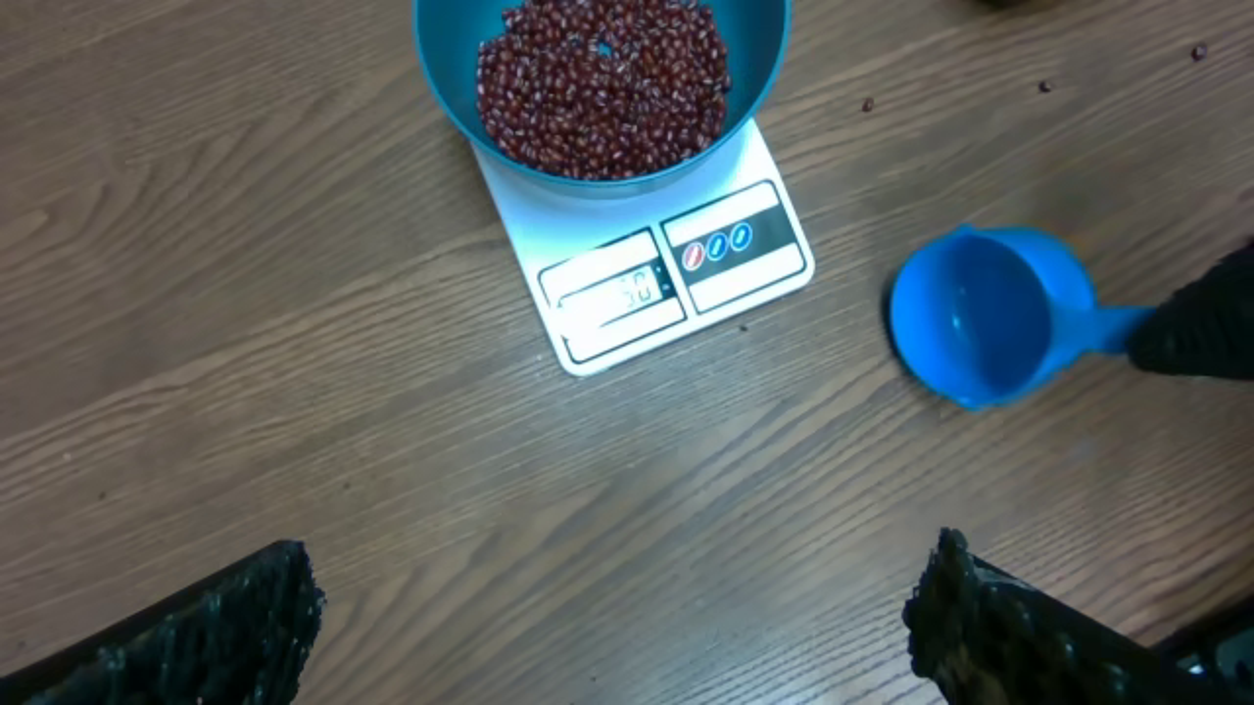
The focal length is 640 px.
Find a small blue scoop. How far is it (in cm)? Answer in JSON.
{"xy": [1000, 320], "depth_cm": 32.3}
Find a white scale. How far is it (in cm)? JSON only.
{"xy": [647, 265], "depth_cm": 35.3}
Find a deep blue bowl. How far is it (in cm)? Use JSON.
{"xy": [751, 36], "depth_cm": 32.0}
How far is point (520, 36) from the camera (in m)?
0.334
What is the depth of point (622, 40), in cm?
33.5
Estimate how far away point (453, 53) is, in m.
0.306
